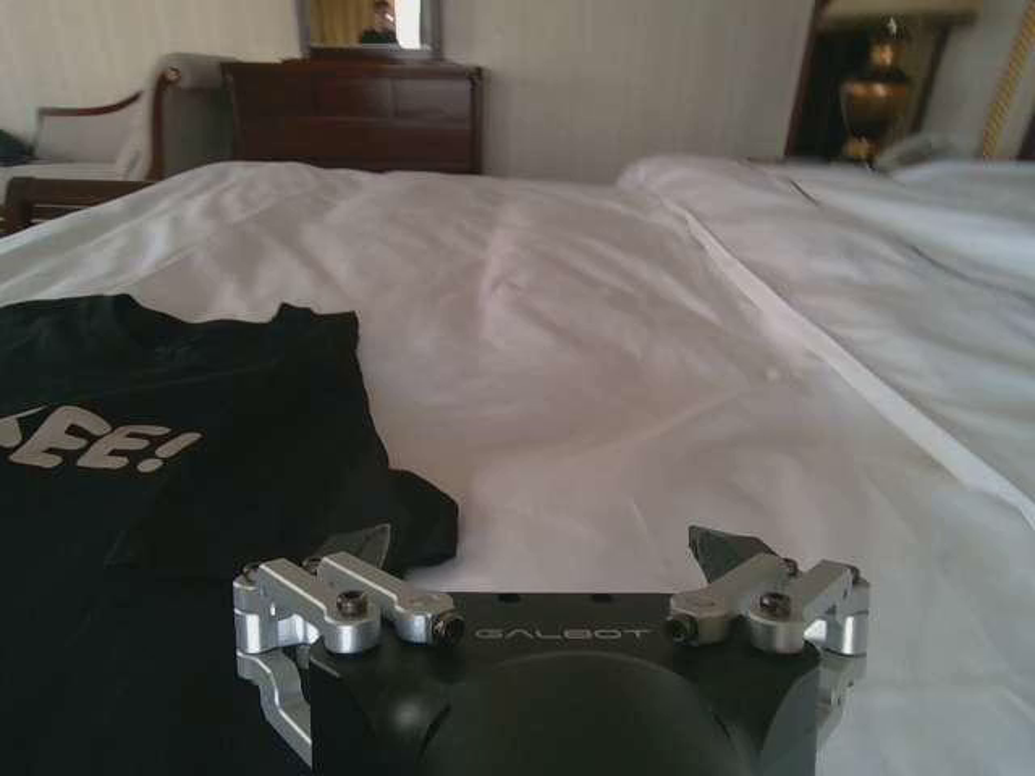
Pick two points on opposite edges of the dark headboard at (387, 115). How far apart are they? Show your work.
True size ≈ 111.2 cm
Endpoints: (234, 112), (481, 117)
Size in the image = sqrt((481 - 234)^2 + (117 - 112)^2) = 247 px
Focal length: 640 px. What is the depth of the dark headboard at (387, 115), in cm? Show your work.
Distance from the camera = focal length * true size / size in the image = 640 * 111.2 / 247 = 288.1 cm
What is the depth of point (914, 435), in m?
0.424
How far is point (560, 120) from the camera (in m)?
3.237
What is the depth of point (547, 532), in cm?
33.6
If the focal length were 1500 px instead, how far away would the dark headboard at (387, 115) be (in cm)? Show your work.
Distance from the camera = focal length * true size / size in the image = 1500 * 111.2 / 247 = 675.3 cm
